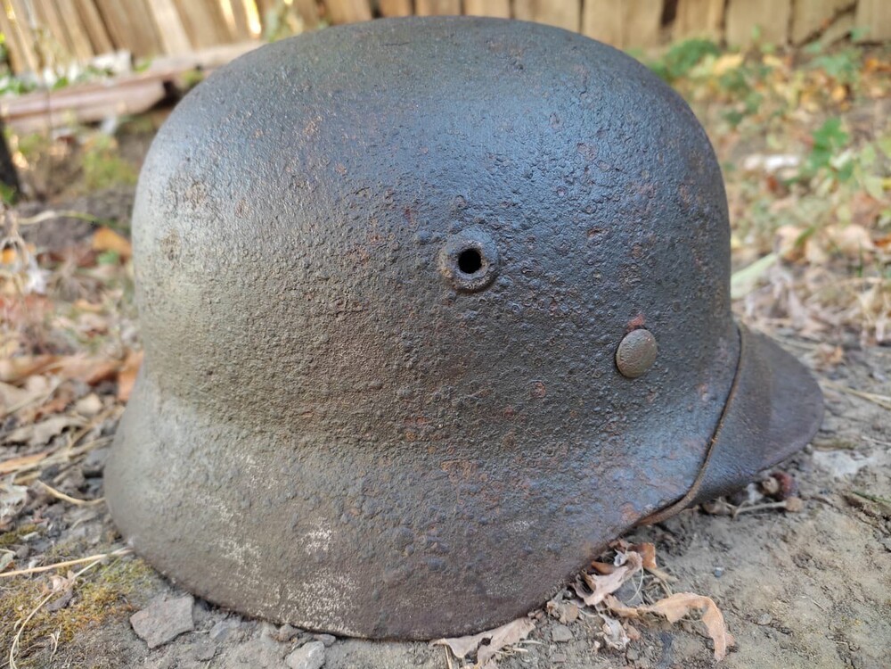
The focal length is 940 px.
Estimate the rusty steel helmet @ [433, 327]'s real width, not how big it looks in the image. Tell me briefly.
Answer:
22.8 cm or so.
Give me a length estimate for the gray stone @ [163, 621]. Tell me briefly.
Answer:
Best guess, 2.5 cm.
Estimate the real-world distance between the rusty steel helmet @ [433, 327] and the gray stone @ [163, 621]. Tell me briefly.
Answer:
Best guess: 15.4 cm.
